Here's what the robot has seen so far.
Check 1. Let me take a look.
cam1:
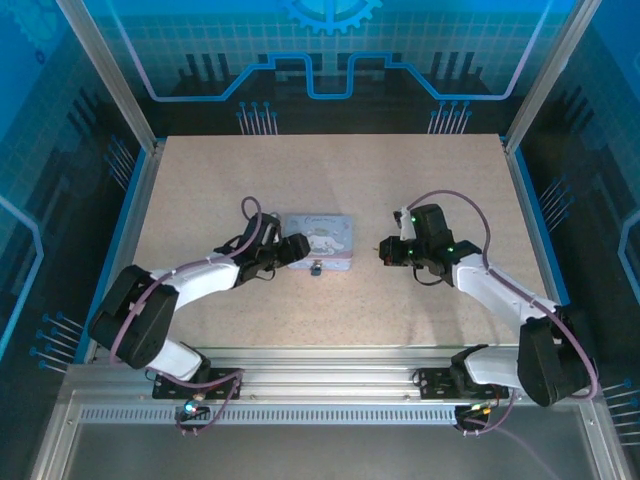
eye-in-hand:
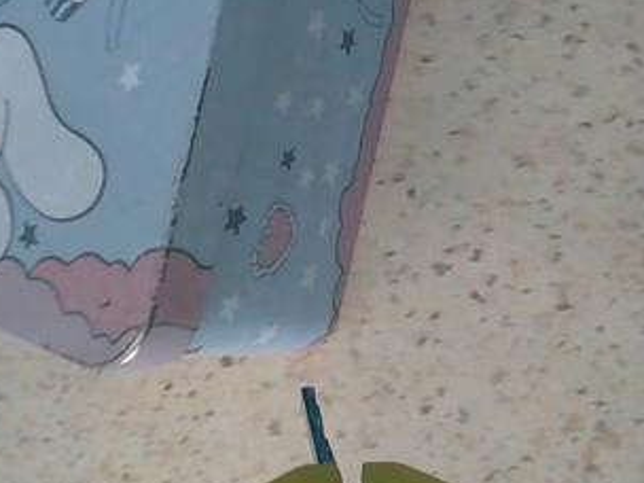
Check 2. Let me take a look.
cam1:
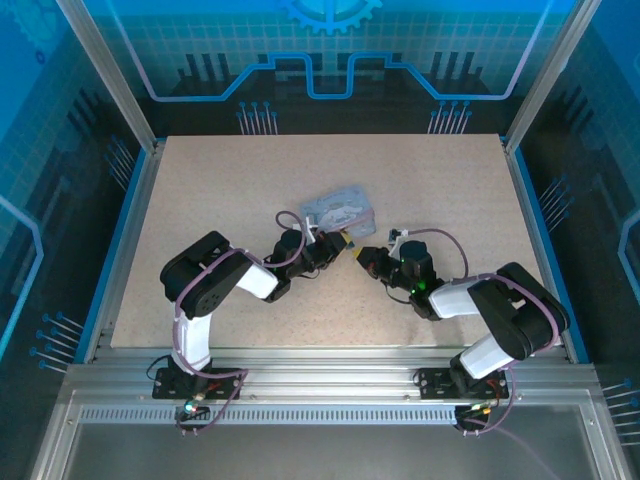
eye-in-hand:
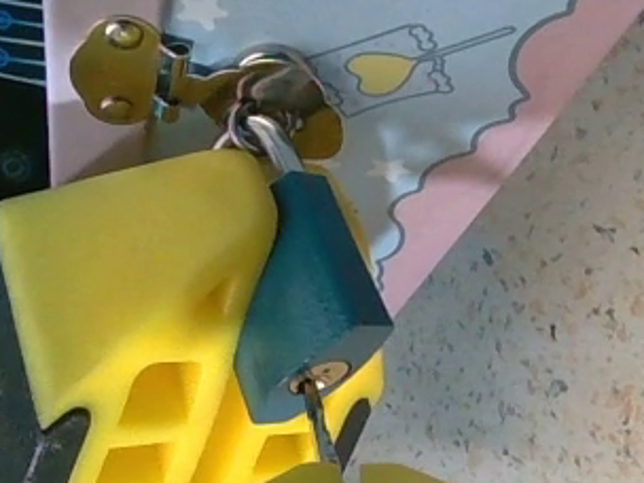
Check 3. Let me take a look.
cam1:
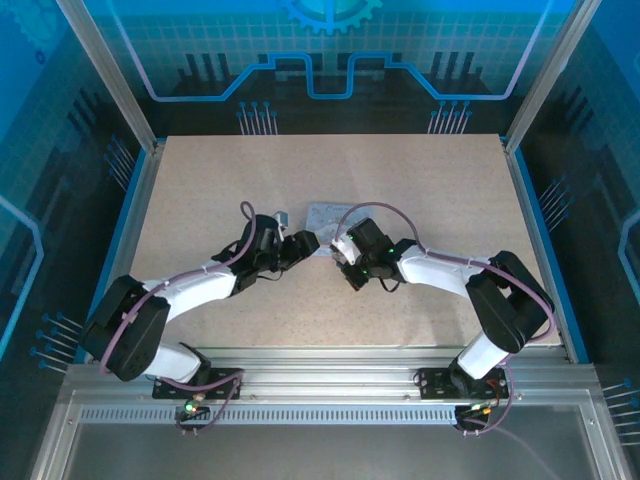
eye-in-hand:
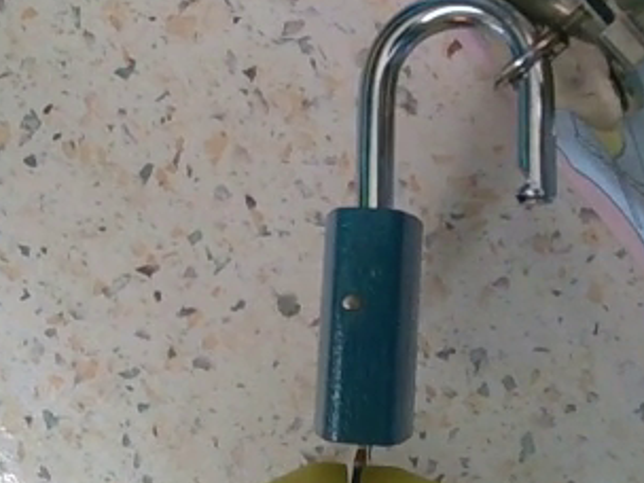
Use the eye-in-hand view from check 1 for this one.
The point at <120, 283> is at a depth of 16.3 cm.
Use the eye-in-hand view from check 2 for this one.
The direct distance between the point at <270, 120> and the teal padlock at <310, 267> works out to 2.5 cm.
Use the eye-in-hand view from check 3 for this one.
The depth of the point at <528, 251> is 12.8 cm.
